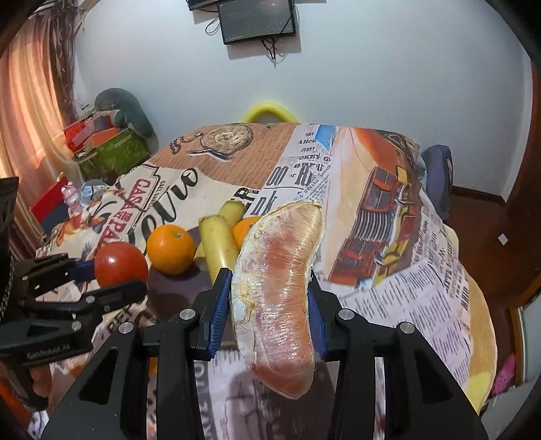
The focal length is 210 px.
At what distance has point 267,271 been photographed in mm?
104

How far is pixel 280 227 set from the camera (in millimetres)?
113

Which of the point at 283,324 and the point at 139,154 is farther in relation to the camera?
the point at 139,154

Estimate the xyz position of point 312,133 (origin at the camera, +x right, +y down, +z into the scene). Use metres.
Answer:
(0.113, -0.212, 0.449)

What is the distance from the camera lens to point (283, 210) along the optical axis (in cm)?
11.8

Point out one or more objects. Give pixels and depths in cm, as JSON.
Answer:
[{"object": "plate", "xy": [175, 287], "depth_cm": 22.7}, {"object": "tomato", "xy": [120, 267], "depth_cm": 12.5}, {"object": "plastic-wrapped pink citrus wedge", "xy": [280, 294], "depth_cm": 9.8}]

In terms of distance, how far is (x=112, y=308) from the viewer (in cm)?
10.5

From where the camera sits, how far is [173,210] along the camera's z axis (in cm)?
34.7

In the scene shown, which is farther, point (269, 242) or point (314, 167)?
point (314, 167)

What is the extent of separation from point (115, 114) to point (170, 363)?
163.1 cm

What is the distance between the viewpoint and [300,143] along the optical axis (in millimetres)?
442

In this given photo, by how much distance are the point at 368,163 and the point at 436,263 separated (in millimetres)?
216

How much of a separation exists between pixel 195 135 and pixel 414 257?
53.5cm

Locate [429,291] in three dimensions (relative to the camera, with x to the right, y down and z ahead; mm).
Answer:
(192, 79, 178)

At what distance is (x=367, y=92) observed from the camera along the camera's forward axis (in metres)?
0.885

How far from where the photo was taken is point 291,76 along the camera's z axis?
0.934m

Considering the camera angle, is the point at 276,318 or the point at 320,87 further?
the point at 320,87

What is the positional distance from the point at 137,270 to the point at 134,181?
35.6cm
